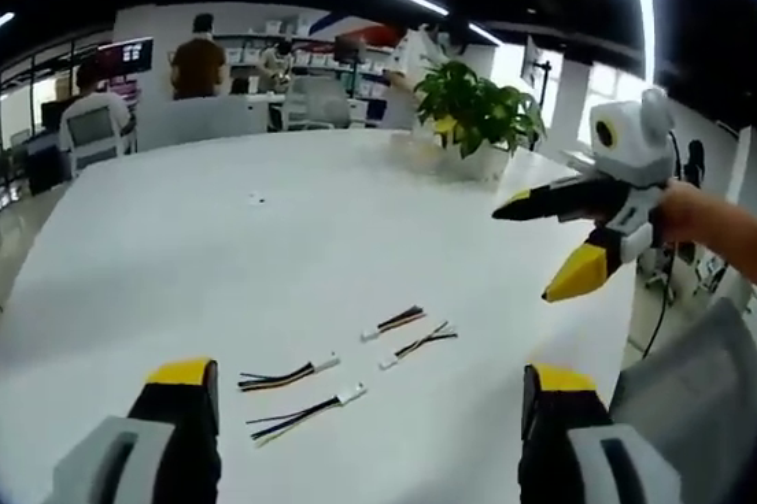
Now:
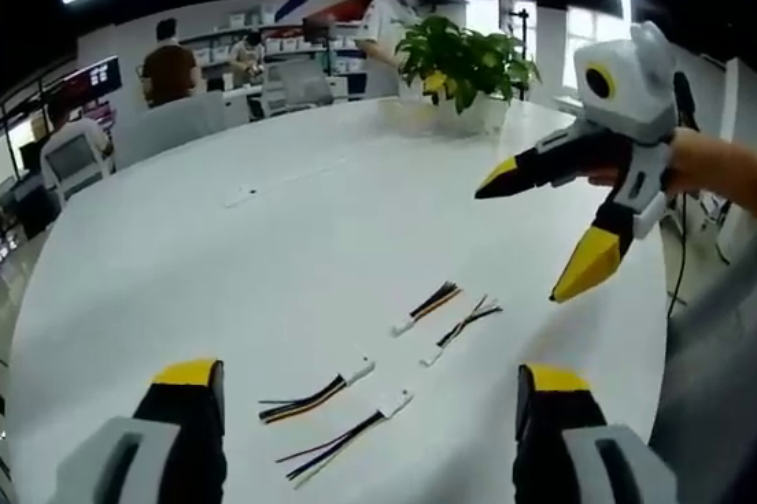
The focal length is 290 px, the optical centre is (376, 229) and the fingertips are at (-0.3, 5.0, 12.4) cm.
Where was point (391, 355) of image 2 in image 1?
[355, 355]
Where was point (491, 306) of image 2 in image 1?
[449, 331]
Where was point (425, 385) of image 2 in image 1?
[379, 383]
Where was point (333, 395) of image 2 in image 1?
[302, 378]
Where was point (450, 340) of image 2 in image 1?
[407, 352]
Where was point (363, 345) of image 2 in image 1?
[332, 344]
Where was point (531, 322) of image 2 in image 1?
[482, 349]
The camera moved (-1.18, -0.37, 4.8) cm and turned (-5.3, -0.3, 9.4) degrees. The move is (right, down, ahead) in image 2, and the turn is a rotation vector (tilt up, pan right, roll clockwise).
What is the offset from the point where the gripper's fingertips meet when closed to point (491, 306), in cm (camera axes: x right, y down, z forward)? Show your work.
Match in image 1: (449, 331)
Lens distortion: too large to triangulate
Depth: about 24.6 cm
Right of the camera: about 10.6 cm
Down from the camera: about 7.1 cm
Offset = (right, down, depth) - fingertips = (10.6, 7.1, 24.6) - (-0.3, 5.0, 12.4) = (10.9, 2.1, 12.2) cm
Between the fingers? no
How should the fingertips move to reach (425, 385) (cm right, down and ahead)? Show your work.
Match in image 1: (379, 383)
Lens distortion: noticeable, but triangulation still works here
Corrected for the turn = (379, 383) rotated by (5.3, 0.3, -9.4) degrees = (402, 348)
Shift in y = 348 - 385 = -37 px
Pixels from centre = 348 - 229 = 119 px
Depth = (focal length * move down - pixels from centre * move ahead) / shift = (290 * (-0.37) - 119 * 4.8) / (-37) = (-107.3 - 571.2) / (-37) = -678.5 / (-37) = 18.3 cm
Right of the camera: about 3.5 cm
Down from the camera: about 11.2 cm
Offset = (right, down, depth) - fingertips = (3.5, 11.2, 18.3) - (-0.3, 5.0, 12.4) = (3.8, 6.2, 5.9) cm
Between the fingers? no
